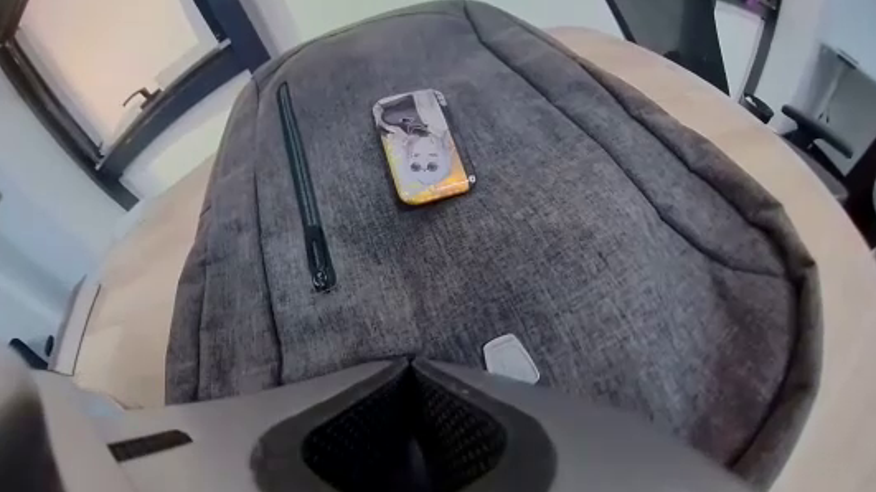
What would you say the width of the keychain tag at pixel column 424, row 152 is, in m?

0.039 m

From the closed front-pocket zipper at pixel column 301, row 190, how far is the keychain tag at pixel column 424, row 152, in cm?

7.9 cm

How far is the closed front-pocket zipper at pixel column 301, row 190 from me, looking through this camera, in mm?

146 mm

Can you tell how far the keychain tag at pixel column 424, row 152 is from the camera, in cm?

13.2 cm

